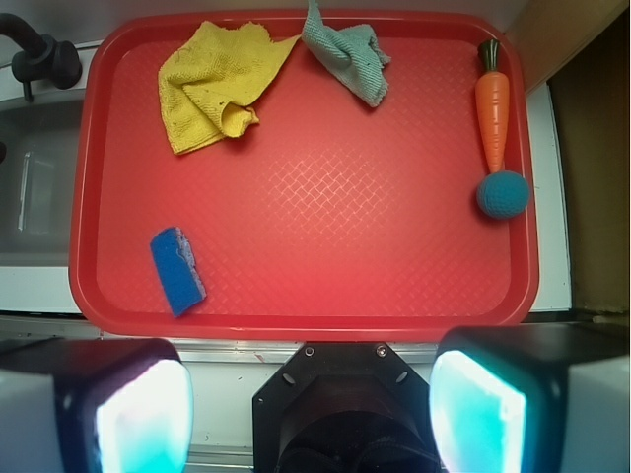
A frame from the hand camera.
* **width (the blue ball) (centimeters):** 4.2
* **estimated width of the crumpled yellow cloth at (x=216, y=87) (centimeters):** 9.1
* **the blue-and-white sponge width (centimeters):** 3.3
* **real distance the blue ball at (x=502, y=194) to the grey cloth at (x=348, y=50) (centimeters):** 18.4
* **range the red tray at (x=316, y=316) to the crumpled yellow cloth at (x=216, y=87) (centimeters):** 23.2
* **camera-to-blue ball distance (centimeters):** 27.1
